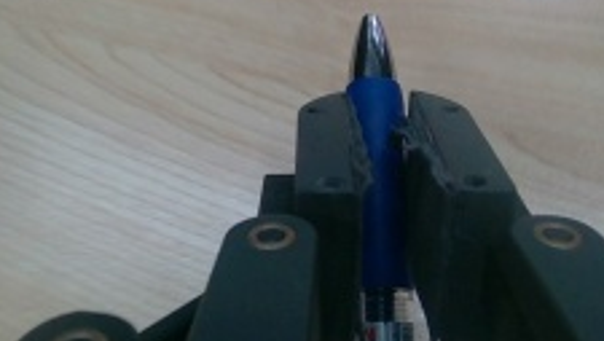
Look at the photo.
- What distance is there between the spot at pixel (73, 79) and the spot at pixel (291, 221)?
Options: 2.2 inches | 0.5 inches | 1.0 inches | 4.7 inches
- 4.7 inches
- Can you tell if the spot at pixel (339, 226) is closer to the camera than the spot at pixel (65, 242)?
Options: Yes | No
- Yes
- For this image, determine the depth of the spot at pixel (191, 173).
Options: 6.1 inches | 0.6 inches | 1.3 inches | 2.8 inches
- 6.1 inches
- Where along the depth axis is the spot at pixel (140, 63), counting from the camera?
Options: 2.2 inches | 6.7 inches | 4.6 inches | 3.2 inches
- 6.7 inches
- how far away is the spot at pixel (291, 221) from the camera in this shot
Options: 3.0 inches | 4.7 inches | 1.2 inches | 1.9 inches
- 3.0 inches
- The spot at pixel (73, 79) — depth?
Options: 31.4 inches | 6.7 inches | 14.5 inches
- 6.7 inches
